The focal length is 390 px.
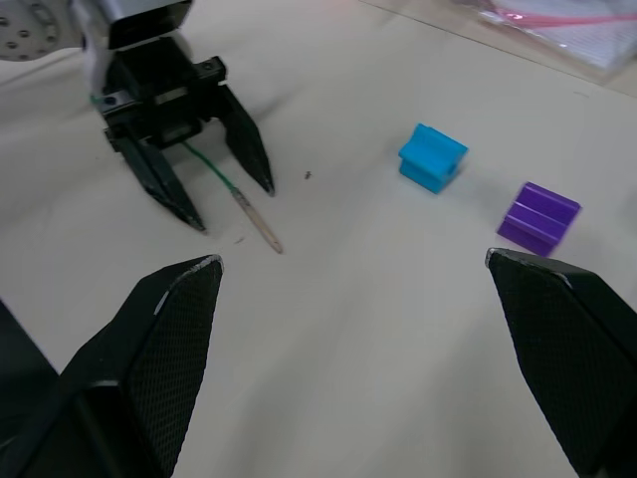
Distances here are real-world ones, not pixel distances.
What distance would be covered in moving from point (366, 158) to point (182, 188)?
0.118 metres

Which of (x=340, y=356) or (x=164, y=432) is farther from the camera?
(x=340, y=356)

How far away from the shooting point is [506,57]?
35.1 cm

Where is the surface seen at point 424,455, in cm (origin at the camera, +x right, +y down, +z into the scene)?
(3.8, 7.9, 13.9)

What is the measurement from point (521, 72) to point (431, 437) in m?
0.317

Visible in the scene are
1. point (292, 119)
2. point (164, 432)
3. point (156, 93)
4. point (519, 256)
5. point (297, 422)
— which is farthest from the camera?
point (292, 119)

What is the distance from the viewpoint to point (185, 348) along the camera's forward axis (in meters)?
0.076

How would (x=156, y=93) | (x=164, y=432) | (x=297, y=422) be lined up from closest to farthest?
(x=164, y=432)
(x=297, y=422)
(x=156, y=93)

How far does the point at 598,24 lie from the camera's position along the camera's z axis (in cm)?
34.3

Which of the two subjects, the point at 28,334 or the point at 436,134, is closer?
the point at 28,334

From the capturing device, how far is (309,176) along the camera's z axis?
0.246m

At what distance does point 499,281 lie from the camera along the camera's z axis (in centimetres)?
9.9

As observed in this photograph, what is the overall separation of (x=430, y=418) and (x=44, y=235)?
0.720ft

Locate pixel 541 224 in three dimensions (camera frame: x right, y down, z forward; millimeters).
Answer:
(115, -5, 200)

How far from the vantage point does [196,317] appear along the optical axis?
0.083m

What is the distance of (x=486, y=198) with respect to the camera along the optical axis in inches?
9.32

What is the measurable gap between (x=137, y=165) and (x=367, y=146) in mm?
145

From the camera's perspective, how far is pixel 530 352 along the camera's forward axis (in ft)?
0.272

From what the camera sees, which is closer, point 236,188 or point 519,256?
point 519,256

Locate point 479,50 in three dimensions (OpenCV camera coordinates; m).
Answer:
(0.149, -0.171, 0.360)

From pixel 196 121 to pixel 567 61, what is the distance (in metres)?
0.328

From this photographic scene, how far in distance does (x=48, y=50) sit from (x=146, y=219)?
13.6 cm

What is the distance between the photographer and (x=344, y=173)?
24.9 centimetres
